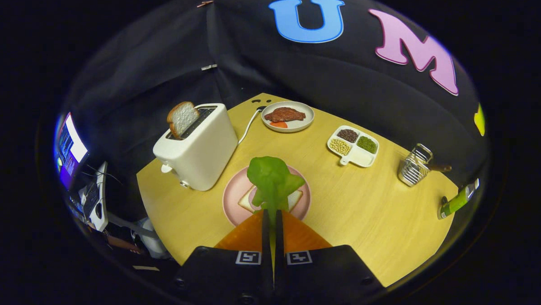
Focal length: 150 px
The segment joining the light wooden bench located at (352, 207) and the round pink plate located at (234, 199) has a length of 28 centimetres.
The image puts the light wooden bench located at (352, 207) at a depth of 29 centimetres.
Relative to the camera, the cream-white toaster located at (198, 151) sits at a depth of 30 centimetres.
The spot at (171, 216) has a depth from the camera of 32 centimetres.
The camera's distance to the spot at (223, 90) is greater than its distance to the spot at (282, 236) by 84 centimetres.
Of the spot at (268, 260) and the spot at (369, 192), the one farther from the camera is the spot at (369, 192).
